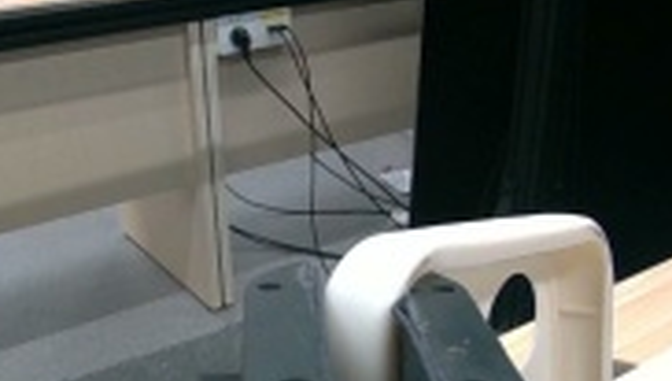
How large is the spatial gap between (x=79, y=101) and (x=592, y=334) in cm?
146.3

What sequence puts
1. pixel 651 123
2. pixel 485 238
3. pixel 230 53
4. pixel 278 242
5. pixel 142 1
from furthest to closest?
1. pixel 278 242
2. pixel 230 53
3. pixel 651 123
4. pixel 142 1
5. pixel 485 238

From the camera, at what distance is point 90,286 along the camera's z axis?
1.977 m

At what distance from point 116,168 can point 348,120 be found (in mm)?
552

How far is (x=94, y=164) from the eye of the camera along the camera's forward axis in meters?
1.571

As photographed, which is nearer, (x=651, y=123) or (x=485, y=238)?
(x=485, y=238)

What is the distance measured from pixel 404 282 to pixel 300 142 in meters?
1.731

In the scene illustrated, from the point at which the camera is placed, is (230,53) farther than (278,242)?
No

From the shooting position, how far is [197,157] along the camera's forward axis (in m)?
1.693

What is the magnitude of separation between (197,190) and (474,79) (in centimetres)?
62.7

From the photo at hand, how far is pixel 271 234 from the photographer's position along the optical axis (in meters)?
2.146

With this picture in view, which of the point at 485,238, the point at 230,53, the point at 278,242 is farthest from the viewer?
the point at 278,242

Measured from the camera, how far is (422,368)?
82 mm

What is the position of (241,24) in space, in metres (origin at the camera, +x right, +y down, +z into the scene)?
(-0.190, -0.327, 1.625)

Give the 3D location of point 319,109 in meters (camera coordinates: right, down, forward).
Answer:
(-0.040, -0.175, 1.791)

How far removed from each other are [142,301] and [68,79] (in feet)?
2.080

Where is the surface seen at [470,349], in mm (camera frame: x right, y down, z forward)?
(14, 17, 85)

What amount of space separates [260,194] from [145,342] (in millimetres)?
751

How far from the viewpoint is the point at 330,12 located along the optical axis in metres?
1.746

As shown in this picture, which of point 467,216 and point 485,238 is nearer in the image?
point 485,238

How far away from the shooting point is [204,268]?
183.1 cm

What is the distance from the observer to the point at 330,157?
2.430m

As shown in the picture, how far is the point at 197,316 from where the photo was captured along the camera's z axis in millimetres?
1843
